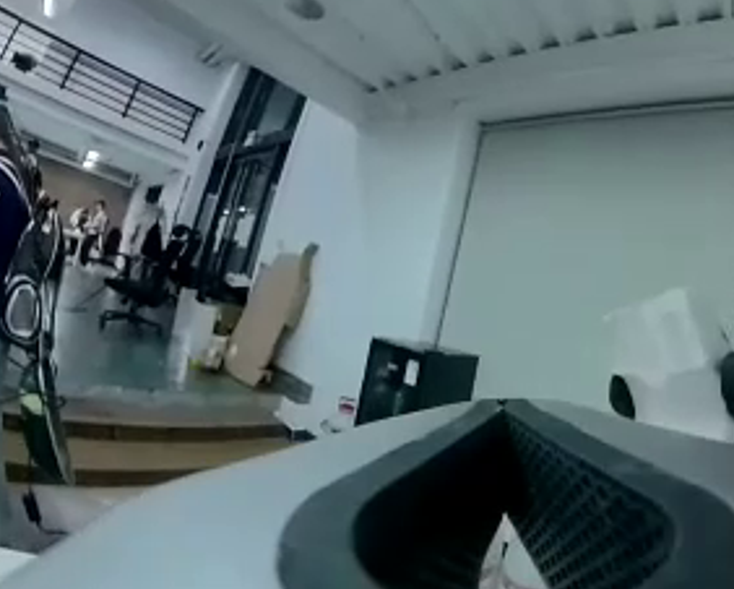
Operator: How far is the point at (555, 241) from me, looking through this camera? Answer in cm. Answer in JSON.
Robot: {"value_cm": 214.7}
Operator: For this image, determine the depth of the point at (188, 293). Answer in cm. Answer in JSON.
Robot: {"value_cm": 444.4}
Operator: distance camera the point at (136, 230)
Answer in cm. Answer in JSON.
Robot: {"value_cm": 699.0}
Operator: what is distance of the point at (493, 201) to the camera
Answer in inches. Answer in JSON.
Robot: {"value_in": 99.4}
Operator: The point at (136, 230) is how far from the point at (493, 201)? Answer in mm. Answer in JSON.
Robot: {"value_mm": 6692}
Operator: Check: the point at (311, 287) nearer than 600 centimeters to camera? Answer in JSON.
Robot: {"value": true}
